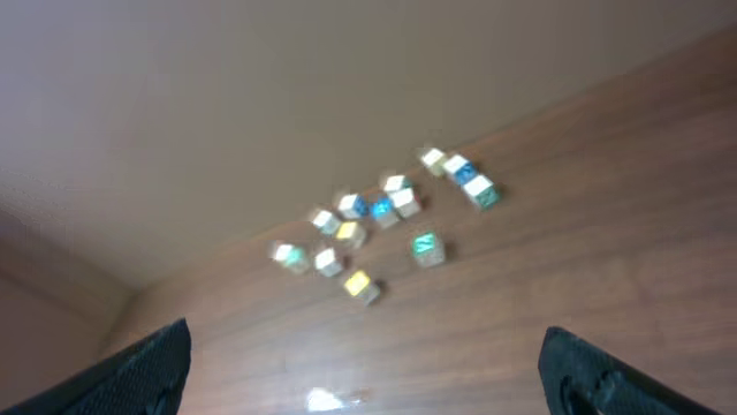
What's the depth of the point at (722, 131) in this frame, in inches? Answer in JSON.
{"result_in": 15.7}

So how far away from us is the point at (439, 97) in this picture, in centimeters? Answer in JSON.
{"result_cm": 58.4}

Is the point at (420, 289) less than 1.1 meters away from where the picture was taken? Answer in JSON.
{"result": true}

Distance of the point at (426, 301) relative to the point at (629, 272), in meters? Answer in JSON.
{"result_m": 0.219}

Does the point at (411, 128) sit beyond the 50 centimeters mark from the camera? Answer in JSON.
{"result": true}

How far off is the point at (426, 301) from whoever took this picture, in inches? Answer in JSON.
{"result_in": 18.6}

